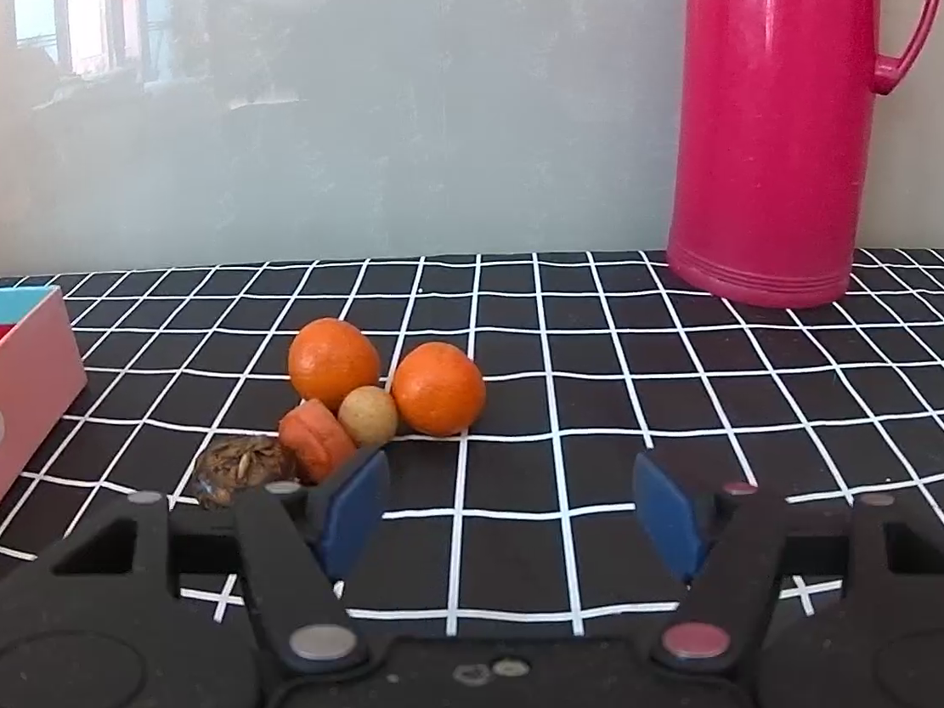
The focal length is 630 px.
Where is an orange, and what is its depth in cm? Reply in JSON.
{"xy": [439, 386], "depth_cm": 25.5}
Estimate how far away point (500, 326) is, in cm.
35.8
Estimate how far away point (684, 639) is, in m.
0.056
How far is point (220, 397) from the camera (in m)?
0.290
